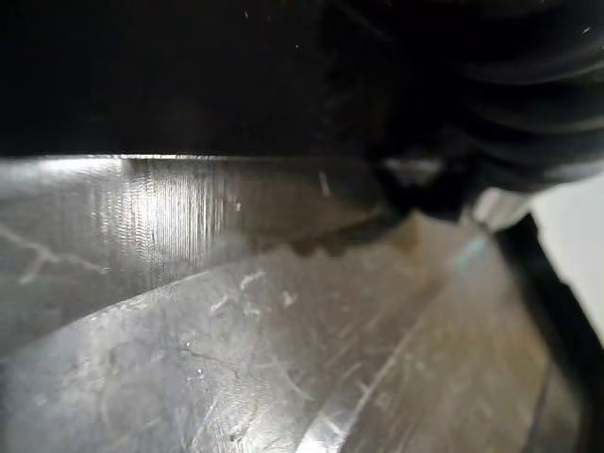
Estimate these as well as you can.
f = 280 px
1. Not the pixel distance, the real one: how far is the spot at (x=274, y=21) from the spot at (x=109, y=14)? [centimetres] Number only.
3
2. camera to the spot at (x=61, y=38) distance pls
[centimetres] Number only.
5
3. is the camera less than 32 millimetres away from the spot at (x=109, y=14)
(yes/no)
No.
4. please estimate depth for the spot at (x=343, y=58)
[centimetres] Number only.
6
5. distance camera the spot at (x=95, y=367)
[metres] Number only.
0.07
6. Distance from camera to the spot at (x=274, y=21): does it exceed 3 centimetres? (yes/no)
Yes.
